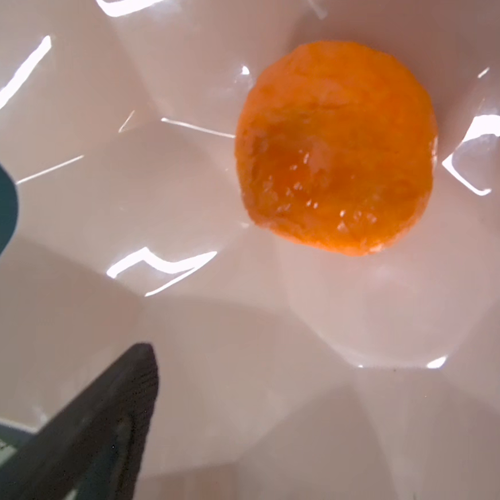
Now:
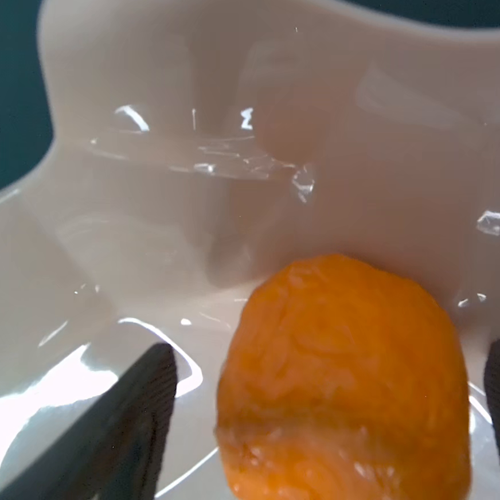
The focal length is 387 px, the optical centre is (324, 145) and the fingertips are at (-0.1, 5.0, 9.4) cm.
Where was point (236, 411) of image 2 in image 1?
[252, 120]
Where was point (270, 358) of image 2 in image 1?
[280, 84]
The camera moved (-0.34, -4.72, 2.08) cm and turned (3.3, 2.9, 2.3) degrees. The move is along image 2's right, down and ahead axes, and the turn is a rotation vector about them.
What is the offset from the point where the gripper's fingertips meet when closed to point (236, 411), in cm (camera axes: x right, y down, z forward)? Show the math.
In image 1: (252, 120)
Lens distortion: small
With the camera's turn undone = (252, 120) rotated by (-3.3, -2.9, -2.3) degrees = (231, 146)
Disparity in y = 146 − 411 = -265 px
Pixels from centre = 146 − 145 = 1 px
Depth = (focal length × move down − pixels from centre × move ahead) / disparity = (387 × (-4.72) − 1 × 2.08) / (-265) = (-1826.64 − 2.08) / (-265) = -1828.72 / (-265) = 6.9 cm
Right of the camera ≈ -1.6 cm
Down from the camera ≈ 4.5 cm
Offset = (right, down, depth) − fingertips = (-1.6, 4.5, 6.9) − (-0.1, 5.0, 9.4) = (-1.5, -0.5, -2.5) cm
Between the fingers? maybe
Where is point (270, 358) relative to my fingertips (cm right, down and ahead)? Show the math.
In image 1: (280, 84)
Lens distortion: small
With the camera's turn undone = (280, 84) rotated by (-3.3, -2.9, -2.3) degrees = (258, 109)
Disparity in y = 109 − 358 = -249 px
Pixels from centre = 109 − 145 = -36 px
Depth = (focal length × move down − pixels from centre × move ahead) / disparity = (387 × (-4.72) − (-36) × 2.08) / (-249) = (-1826.64 − (-74.88)) / (-249) = -1751.76 / (-249) = 7.0 cm
Right of the camera ≈ -1.0 cm
Down from the camera ≈ 3.7 cm
Offset = (right, down, depth) − fingertips = (-1.0, 3.7, 7.0) − (-0.1, 5.0, 9.4) = (-0.9, -1.3, -2.4) cm
Between the fingers? no
